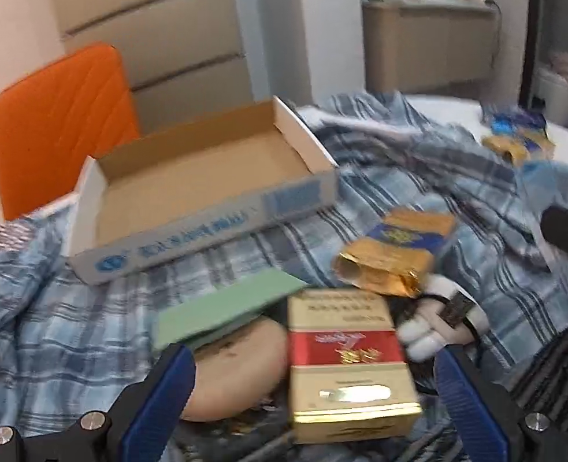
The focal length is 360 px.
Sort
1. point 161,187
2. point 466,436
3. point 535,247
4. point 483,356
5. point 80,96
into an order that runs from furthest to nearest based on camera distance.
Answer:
point 80,96 → point 161,187 → point 535,247 → point 483,356 → point 466,436

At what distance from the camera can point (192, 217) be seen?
0.270 metres

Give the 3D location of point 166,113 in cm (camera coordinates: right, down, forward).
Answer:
(-36.9, -36.6, 102.6)

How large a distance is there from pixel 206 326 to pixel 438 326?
0.426ft

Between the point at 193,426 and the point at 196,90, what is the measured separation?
3.425ft

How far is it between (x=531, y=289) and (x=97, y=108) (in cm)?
65.9

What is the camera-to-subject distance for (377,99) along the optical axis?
46.1 cm

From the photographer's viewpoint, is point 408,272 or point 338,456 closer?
point 338,456

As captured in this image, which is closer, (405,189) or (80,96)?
(405,189)

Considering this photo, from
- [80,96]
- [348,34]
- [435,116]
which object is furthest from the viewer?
[348,34]

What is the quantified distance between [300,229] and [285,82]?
1.353 m

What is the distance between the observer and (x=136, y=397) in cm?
7.7

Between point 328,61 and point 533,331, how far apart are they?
1257 mm

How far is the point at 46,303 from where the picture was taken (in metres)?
0.272

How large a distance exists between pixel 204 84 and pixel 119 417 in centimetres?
109.9

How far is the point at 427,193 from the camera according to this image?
0.998ft

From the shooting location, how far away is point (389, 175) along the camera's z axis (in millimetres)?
332

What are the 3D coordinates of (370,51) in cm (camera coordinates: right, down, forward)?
(35.1, -77.0, 134.2)

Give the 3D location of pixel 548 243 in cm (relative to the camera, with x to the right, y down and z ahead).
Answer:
(12.3, 0.4, 13.3)

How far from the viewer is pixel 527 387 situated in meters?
0.119

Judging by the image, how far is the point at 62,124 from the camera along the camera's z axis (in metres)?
0.550

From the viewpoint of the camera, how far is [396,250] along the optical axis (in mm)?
211
